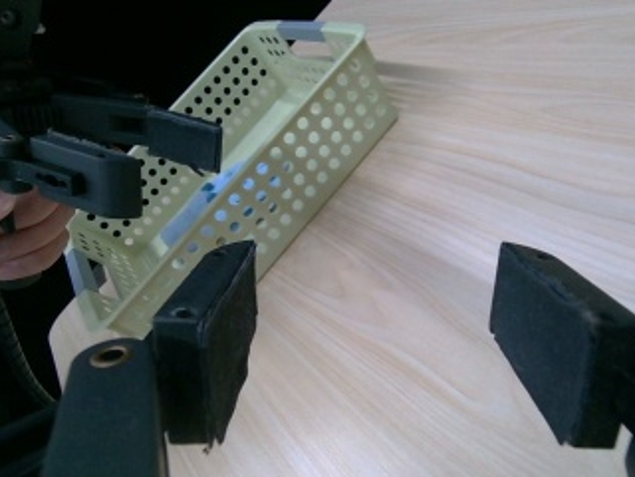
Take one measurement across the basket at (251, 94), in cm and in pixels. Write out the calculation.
Actual span ≈ 29.0 cm
Edges: (96, 328), (360, 24)
Span in pixels = √((360 − 96)² + (328 − 24)²) = 403 px
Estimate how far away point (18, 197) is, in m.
0.204
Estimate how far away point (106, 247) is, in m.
0.443
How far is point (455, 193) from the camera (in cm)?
29.8
